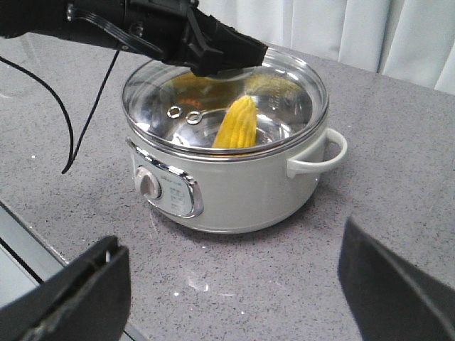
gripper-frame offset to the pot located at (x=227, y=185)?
left by 0.2 cm / down by 7.4 cm / forward by 22.1 cm
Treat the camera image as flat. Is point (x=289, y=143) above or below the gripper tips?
above
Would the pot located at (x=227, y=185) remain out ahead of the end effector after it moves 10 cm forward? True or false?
true
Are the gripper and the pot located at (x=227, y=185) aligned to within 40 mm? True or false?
false
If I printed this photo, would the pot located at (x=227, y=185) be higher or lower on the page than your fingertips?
higher
